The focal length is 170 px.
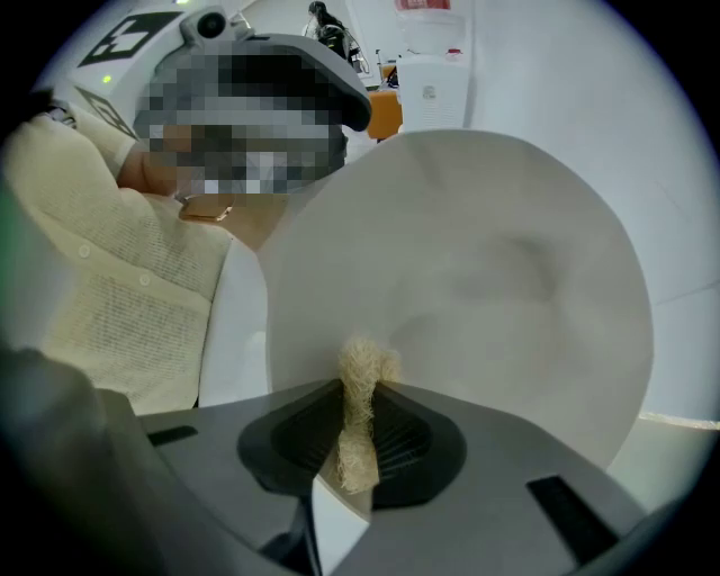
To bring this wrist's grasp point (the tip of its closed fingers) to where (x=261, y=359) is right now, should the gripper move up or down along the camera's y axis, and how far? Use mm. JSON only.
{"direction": "down", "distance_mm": 25}

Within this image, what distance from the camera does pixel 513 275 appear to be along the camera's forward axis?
14.1 centimetres

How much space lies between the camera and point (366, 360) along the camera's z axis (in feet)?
0.360

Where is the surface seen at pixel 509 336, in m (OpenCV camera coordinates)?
(0.149, 0.041, 0.133)

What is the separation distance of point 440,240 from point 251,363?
0.259 meters

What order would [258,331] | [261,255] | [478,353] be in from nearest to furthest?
[261,255] < [478,353] < [258,331]

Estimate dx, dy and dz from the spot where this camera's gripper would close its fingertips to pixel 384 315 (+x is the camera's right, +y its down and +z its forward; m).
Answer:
(0.033, -0.033, 0.058)

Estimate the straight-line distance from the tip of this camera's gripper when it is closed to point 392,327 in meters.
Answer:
0.072

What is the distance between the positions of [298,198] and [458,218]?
0.150 metres

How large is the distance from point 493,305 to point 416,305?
8.0 cm

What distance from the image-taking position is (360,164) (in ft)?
0.373

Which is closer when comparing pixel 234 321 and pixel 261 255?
pixel 261 255

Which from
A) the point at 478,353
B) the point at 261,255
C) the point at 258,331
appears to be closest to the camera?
the point at 261,255

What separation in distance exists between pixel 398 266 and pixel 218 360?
261mm

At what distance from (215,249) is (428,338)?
0.996 ft

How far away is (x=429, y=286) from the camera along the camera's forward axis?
0.527 ft

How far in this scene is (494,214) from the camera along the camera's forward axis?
0.138 metres

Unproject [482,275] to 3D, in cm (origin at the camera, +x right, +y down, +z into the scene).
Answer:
(12.6, -2.0, 15.0)

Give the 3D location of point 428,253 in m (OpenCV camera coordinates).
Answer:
(0.071, -0.042, 0.162)

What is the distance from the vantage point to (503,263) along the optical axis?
0.144 metres

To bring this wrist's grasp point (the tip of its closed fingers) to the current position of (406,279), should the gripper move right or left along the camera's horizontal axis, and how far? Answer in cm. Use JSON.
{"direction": "right", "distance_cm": 5.6}

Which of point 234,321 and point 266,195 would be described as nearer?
point 266,195

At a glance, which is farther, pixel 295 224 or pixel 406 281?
pixel 406 281

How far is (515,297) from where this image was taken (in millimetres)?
139

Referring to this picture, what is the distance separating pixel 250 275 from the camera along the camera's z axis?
0.706 ft

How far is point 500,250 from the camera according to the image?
0.144m

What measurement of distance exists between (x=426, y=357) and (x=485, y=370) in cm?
6.0
